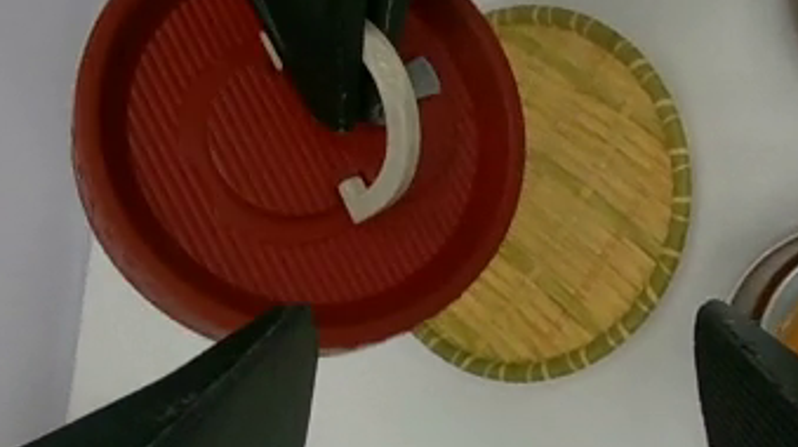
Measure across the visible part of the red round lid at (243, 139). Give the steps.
Physical size ≈ 10.7 cm
Opposite edges: (77, 116), (520, 178)
Size in pixels = √((520 - 77)² + (178 - 116)²) = 447 px
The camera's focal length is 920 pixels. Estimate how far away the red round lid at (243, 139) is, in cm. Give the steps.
Depth = focal length × physical size / size in pixels = 920 × 10.7 / 447 = 22.0 cm
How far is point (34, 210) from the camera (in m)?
0.614
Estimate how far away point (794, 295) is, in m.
0.380
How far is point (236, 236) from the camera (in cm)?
22.2
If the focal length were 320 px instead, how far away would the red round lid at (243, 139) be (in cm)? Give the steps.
Depth = focal length × physical size / size in pixels = 320 × 10.7 / 447 = 7.7 cm
